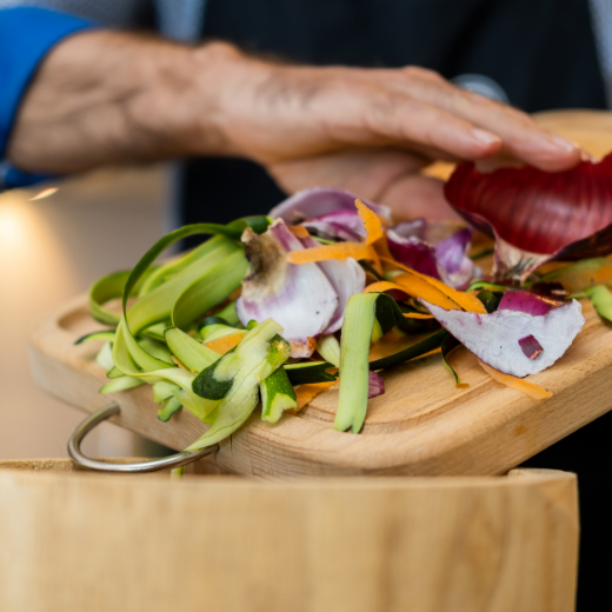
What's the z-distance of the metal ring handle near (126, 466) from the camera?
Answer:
381 mm
